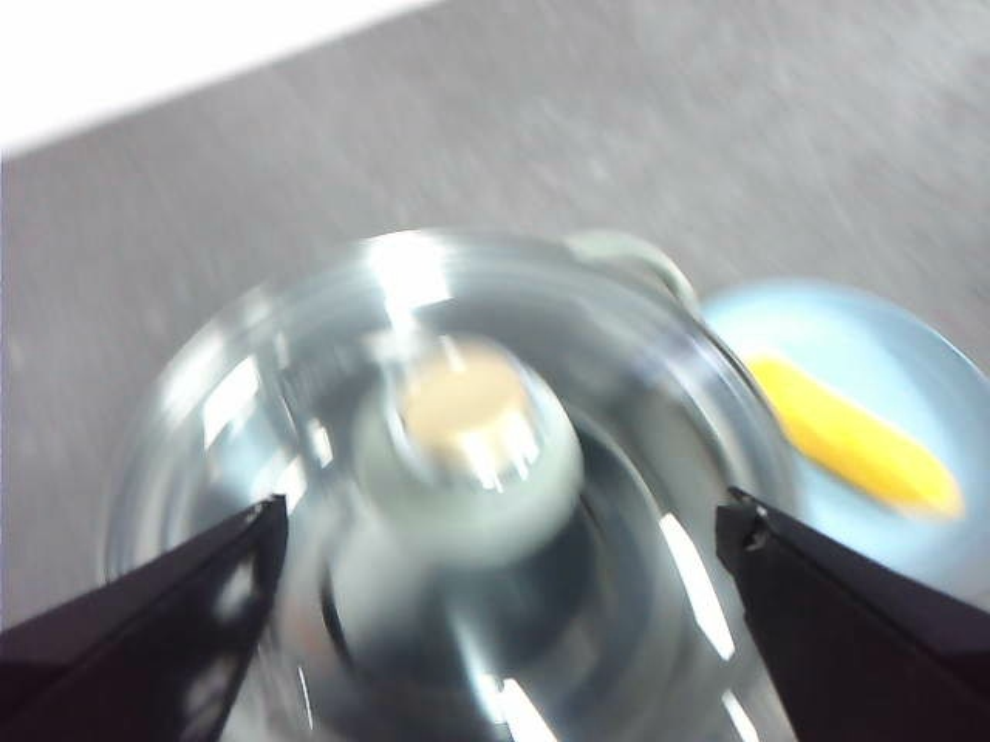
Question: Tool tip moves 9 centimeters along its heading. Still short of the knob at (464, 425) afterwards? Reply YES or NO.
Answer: NO

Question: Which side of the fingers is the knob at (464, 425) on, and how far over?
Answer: 1.2 centimeters left

